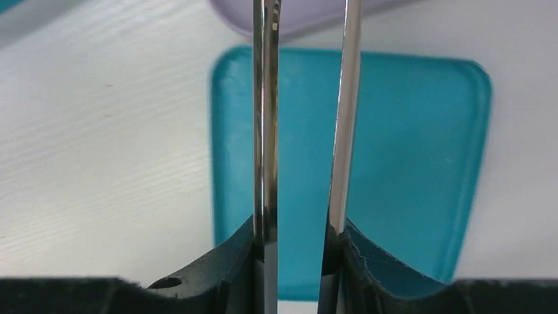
Could you tell me how far to the left or right the purple tray located at (313, 4) is from the fingers (cm)? Return JSON. Count right as positive.
=> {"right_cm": 0.9}
Along the line the hand is pointing, how far ahead of the fingertips does the purple tray located at (313, 4) lie (cm)? Return JSON.
=> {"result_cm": 13.6}
